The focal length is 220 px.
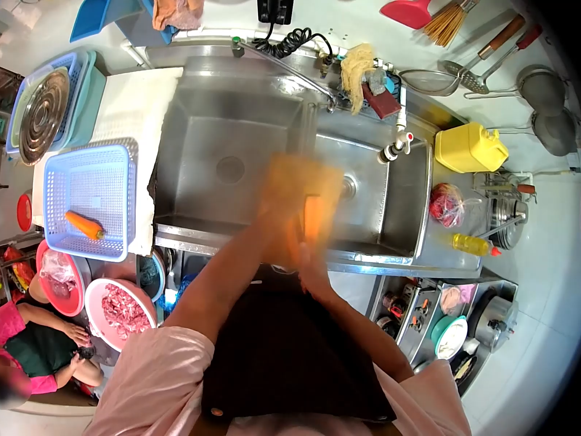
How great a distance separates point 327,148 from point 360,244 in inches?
18.07

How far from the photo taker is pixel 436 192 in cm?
69.8

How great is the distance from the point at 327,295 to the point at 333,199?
31.1 cm

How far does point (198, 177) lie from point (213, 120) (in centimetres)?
25.4

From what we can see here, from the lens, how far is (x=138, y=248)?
57.5 centimetres

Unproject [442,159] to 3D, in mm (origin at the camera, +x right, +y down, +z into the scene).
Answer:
(582, -215, 681)

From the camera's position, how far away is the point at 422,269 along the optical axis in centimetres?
75.0

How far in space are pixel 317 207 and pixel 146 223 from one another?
1.690ft

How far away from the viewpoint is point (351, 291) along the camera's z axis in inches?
59.56

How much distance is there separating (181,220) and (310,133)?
605mm

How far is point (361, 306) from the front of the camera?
63.55 inches

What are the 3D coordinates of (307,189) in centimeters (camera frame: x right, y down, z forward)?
(4.8, -8.1, 63.6)

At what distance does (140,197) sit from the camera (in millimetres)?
565

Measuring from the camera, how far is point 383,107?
485 mm

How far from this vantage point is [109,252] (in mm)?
490

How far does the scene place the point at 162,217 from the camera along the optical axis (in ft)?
2.652

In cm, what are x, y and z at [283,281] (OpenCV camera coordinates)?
(-1.5, 16.0, 54.7)
